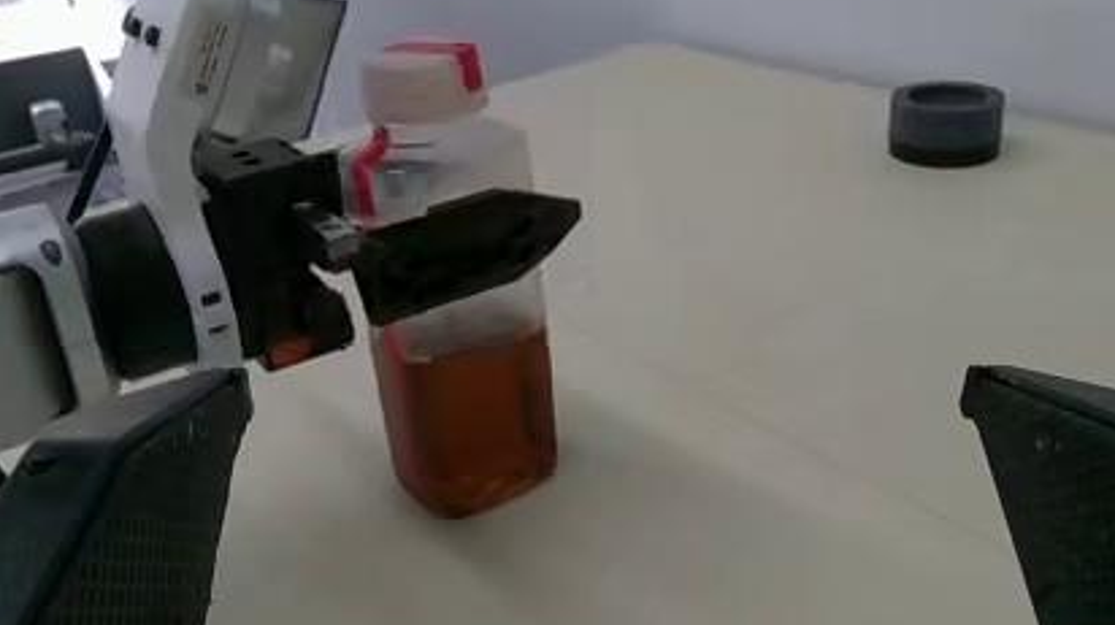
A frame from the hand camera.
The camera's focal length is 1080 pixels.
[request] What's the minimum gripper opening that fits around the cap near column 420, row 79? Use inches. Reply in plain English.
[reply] Width-wise, the cap near column 420, row 79 comes in at 0.9 inches.
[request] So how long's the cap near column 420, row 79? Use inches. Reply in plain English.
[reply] The real-world length of the cap near column 420, row 79 comes to approximately 1.3 inches.
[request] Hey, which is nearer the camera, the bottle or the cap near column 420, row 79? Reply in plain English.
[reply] Looking at the bottle and the cap near column 420, row 79, the camera sits closer to the cap.
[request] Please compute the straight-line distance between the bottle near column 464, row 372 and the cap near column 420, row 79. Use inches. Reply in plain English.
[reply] The distance from the bottle near column 464, row 372 to the cap near column 420, row 79 is 3.8 inches.
